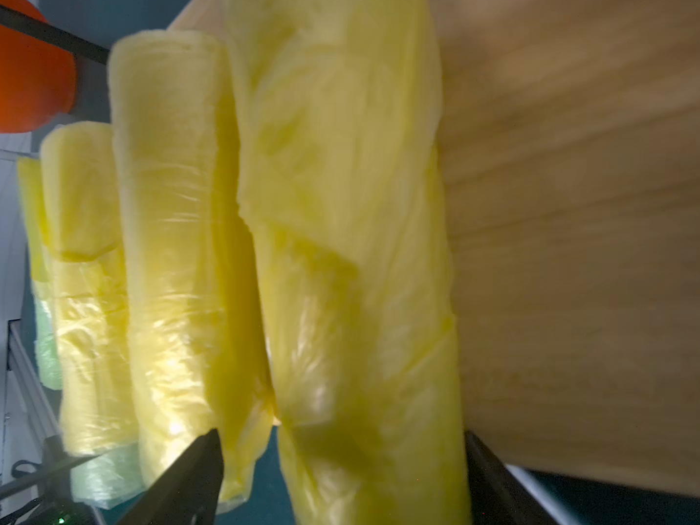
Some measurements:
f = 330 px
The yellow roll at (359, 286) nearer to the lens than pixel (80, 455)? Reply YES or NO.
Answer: YES
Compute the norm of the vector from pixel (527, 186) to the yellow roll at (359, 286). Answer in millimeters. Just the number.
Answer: 53
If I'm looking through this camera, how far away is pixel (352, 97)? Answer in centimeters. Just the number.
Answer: 7
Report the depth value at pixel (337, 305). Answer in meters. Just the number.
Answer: 0.07
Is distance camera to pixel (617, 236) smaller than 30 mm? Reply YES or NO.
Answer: NO
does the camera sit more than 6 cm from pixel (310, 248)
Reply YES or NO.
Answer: YES
